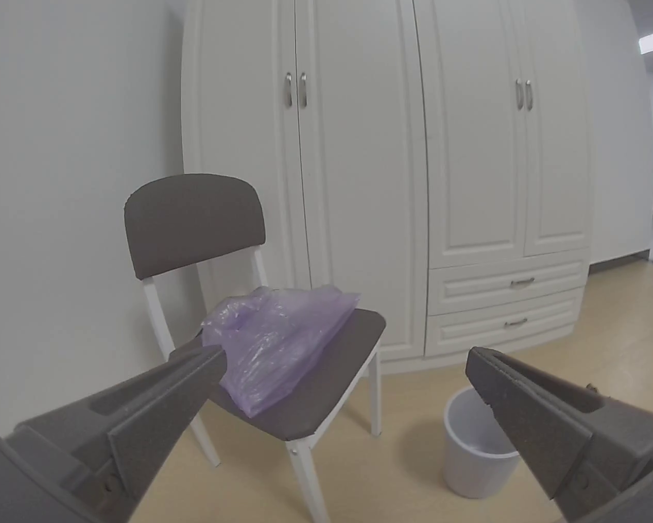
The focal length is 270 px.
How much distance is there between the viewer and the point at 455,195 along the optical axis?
797 millimetres

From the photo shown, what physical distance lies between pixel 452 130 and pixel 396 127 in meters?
0.19

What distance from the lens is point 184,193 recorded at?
1.833 feet

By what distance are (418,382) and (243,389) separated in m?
0.82

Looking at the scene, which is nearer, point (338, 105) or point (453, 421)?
point (453, 421)

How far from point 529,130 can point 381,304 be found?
82.3cm

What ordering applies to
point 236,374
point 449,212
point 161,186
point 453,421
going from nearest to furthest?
point 236,374 → point 161,186 → point 453,421 → point 449,212

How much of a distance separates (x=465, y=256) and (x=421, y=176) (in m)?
0.32

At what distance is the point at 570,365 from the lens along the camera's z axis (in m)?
0.82

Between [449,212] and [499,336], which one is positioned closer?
[449,212]

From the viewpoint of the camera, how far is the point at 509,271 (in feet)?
2.87

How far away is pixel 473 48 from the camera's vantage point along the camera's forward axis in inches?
24.97

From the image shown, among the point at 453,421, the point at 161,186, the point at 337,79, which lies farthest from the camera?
the point at 337,79

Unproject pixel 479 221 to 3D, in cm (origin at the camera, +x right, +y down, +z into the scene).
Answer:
(52.5, -12.6, 82.2)

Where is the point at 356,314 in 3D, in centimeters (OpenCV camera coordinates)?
(7.2, 13.1, 66.1)

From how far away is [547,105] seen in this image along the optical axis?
67.5cm

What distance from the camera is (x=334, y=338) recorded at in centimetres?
56.4

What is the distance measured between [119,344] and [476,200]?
4.159 feet

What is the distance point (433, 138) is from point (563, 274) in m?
0.81

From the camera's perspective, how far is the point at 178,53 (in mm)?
892

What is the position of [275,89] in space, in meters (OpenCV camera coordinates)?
(-0.166, -0.521, 0.708)

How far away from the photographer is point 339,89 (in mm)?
705
